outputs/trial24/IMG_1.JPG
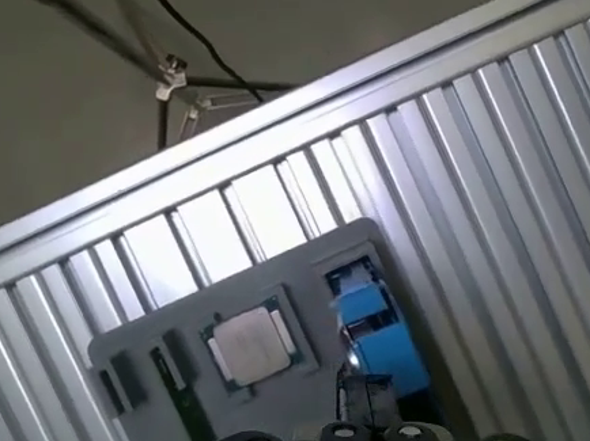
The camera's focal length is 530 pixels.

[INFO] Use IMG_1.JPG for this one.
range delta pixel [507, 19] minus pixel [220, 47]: -80 centimeters
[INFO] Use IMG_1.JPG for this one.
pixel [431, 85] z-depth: 34 centimeters
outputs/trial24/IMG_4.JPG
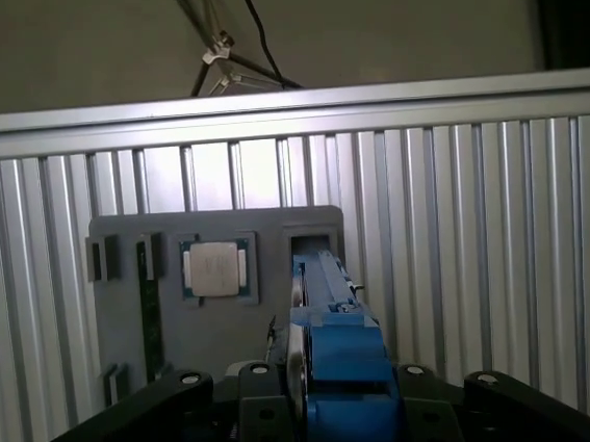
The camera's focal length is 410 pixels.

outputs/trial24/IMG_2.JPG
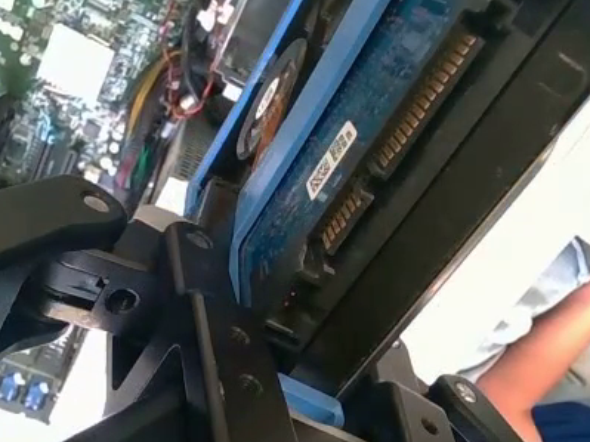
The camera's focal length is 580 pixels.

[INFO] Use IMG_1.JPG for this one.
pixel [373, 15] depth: 112 centimeters
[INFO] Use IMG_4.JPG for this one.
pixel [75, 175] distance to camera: 33 centimeters
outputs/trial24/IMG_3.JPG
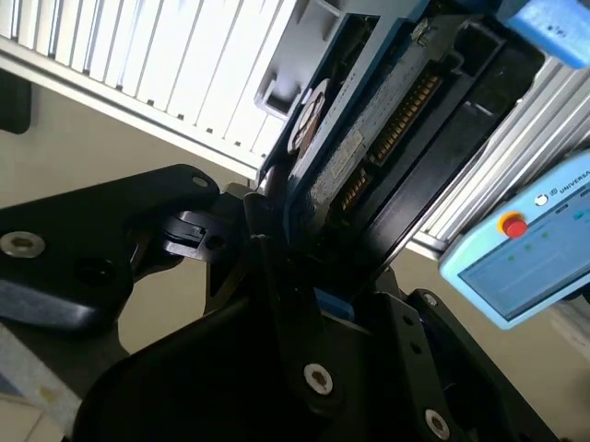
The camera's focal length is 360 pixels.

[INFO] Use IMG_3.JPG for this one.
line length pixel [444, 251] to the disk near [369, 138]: 54 centimeters
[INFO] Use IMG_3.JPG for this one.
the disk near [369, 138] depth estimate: 10 centimeters
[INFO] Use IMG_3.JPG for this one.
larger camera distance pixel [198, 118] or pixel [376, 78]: pixel [198, 118]
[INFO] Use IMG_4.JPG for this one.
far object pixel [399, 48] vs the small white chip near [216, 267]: pixel [399, 48]
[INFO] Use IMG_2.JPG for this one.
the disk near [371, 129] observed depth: 10 centimeters
